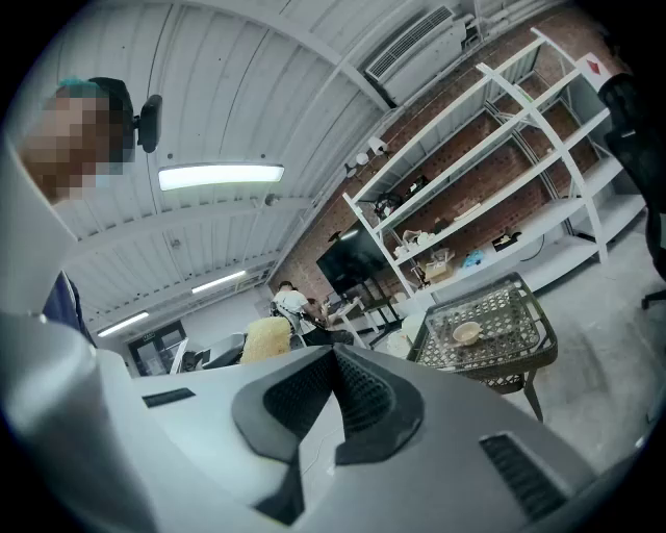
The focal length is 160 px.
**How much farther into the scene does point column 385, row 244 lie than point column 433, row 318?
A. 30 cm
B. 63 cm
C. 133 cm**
C

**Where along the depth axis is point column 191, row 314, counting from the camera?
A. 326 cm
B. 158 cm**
A

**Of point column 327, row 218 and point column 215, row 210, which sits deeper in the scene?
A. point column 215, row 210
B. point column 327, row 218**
B

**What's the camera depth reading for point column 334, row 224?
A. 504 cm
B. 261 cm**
B

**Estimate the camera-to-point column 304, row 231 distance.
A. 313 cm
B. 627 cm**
A

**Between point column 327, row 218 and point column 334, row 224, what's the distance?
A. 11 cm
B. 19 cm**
B

